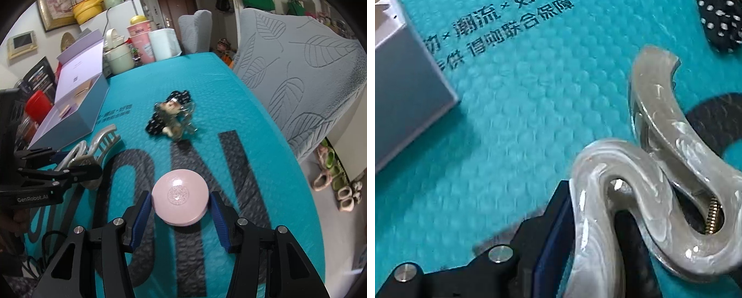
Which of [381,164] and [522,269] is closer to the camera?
[522,269]

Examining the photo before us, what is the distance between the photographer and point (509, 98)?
0.540ft

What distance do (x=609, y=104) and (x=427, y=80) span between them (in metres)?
0.087

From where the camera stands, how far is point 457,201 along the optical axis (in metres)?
0.149

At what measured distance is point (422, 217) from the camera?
14.8 centimetres

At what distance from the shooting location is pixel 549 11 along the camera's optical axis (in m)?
0.183

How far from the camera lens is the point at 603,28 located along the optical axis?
0.174 metres

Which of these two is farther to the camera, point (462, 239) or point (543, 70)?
point (543, 70)

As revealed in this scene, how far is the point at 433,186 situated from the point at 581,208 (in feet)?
0.294

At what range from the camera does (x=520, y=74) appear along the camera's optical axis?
0.553 feet

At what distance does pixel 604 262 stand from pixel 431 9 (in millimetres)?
190

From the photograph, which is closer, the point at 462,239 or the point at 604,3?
the point at 462,239

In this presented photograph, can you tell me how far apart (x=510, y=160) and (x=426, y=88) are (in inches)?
2.03

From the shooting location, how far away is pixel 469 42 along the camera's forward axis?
0.595 ft

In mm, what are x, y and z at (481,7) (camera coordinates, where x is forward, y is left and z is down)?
(191, 51, -83)

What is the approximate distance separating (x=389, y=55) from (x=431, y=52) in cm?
6.5

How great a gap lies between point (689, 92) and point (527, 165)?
0.281 feet

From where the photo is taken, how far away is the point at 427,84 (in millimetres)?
146

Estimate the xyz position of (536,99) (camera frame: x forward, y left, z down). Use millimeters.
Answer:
(162, 11, -23)

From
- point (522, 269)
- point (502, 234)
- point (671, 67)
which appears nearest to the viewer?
point (522, 269)

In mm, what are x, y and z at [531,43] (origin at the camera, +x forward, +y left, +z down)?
(176, 16, -56)

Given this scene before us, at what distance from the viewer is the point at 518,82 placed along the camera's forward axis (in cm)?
16.7

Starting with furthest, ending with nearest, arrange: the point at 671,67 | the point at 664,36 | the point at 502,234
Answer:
the point at 664,36 > the point at 502,234 > the point at 671,67
